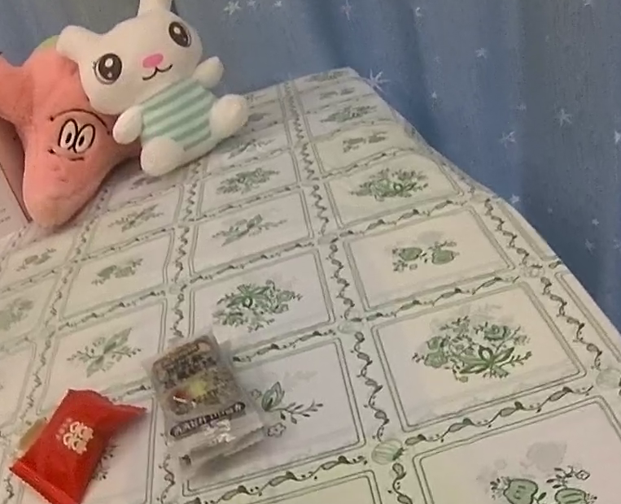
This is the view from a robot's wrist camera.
[request] Work out how far the spot at pixel (456,272) is from the camera's viewpoint.
[reply] The spot at pixel (456,272) is at a depth of 332 millimeters.
[request] Estimate how far from the lens the spot at pixel (81,15) is.
[reply] In this image, the depth of the spot at pixel (81,15) is roughly 707 millimeters.
[request] Along the camera's viewing axis, how much farther is the spot at pixel (342,24) than the spot at pixel (312,309)?
[reply] The depth of the spot at pixel (342,24) exceeds that of the spot at pixel (312,309) by 417 millimeters.
[request] What is the Euclidean distance between the spot at pixel (551,198) and the spot at pixel (84,43)?
[reply] The distance from the spot at pixel (551,198) to the spot at pixel (84,43) is 654 millimeters.
[request] Give me the range from the camera to the spot at pixel (551,198).
[reply] The photo places the spot at pixel (551,198) at a depth of 847 millimeters.
[request] quick q: the spot at pixel (84,43) under 700 millimeters from the cam?
[reply] yes
